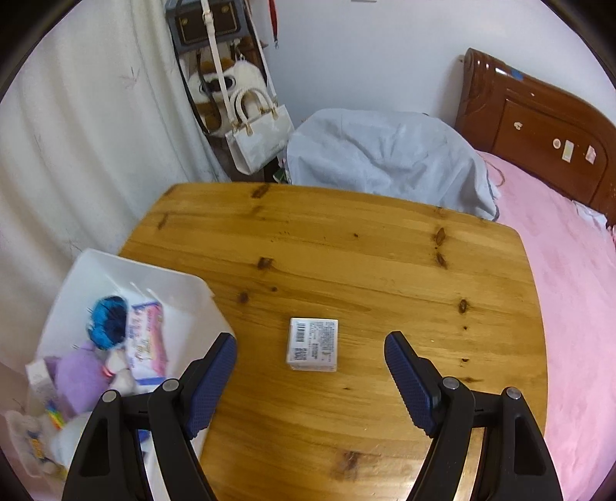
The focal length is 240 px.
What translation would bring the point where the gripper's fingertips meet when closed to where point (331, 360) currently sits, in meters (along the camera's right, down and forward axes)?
(0.014, 0.038, 0.049)

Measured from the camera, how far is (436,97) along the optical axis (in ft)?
2.114

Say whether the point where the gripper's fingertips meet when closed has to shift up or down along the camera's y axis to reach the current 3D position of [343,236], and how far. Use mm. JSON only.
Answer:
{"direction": "up", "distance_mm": 72}

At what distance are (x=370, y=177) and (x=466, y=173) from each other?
0.800 feet

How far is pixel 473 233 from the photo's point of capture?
0.280 m

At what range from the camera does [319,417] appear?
178 mm

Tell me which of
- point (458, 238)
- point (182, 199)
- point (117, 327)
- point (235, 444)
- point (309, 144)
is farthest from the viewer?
point (309, 144)

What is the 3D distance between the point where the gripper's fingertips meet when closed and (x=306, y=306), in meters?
0.114

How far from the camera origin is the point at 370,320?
0.229m

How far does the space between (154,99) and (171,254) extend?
0.328 m

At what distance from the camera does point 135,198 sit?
0.376 m

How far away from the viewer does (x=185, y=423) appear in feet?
0.178

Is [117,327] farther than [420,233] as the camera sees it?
No

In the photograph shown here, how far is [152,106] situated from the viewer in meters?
0.309

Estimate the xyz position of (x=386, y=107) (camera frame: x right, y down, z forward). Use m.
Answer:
(0.288, -0.619, 0.757)

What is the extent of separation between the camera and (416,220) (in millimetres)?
300

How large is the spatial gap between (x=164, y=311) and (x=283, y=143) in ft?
1.899

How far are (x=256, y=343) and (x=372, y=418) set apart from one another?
0.131 metres

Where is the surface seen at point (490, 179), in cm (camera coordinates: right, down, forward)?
(50.3, -24.3, 50.6)

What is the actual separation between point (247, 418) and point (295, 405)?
0.047 metres

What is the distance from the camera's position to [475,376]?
17.9cm

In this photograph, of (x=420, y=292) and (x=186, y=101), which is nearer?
(x=420, y=292)

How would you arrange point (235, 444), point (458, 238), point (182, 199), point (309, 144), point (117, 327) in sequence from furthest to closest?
point (309, 144) > point (182, 199) > point (458, 238) > point (117, 327) > point (235, 444)

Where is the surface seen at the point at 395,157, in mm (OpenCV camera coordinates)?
(202, -263, 516)

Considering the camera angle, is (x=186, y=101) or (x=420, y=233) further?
(x=186, y=101)

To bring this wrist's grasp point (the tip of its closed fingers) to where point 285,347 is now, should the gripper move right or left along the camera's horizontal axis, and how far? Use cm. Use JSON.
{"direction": "left", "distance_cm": 2.7}

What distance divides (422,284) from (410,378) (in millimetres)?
190
